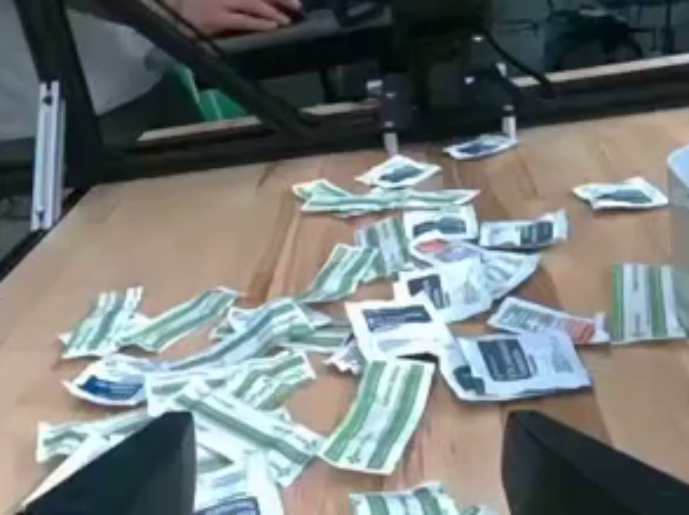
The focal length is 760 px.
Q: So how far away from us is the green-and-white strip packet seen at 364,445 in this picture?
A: 336 mm
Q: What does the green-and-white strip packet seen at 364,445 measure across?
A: 32 mm
